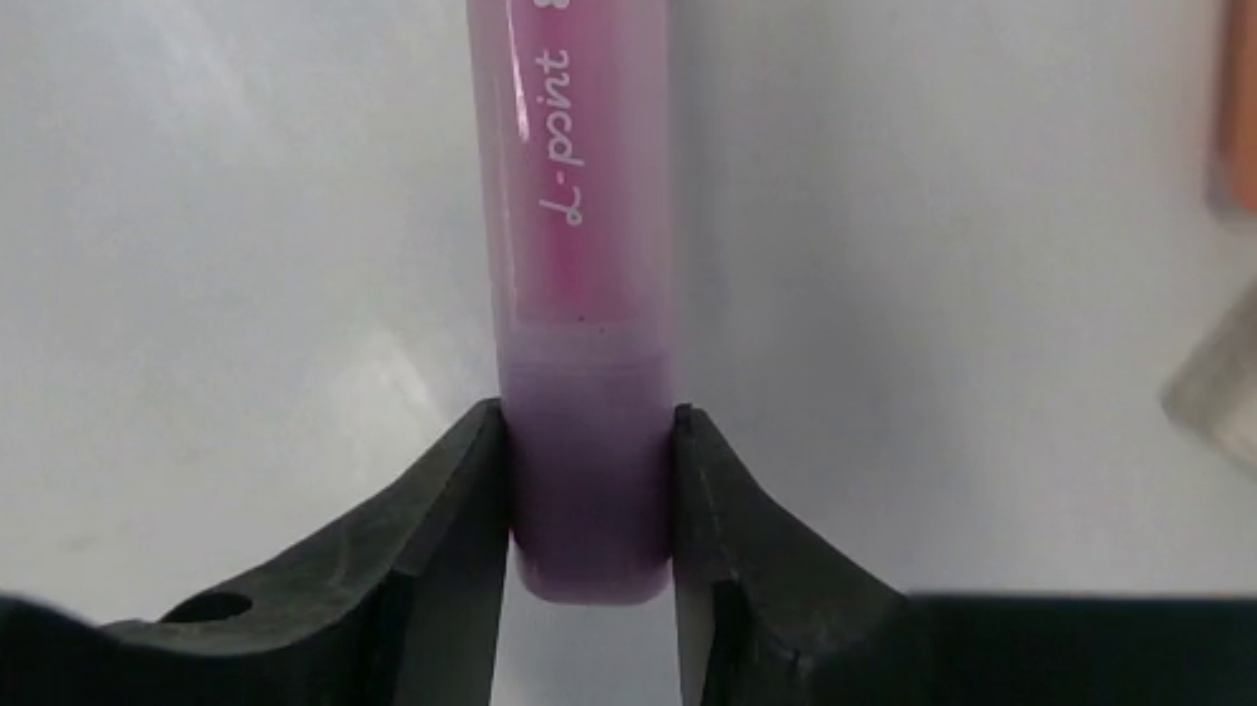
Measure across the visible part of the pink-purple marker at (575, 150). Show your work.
Physical span: about 2.3 cm
Endpoints: (484, 154), (665, 148)
Span in pixels = sqrt((665 - 484)^2 + (154 - 148)^2) = 181 px
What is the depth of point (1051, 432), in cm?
18.7
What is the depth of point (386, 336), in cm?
18.0
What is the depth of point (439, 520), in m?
0.10
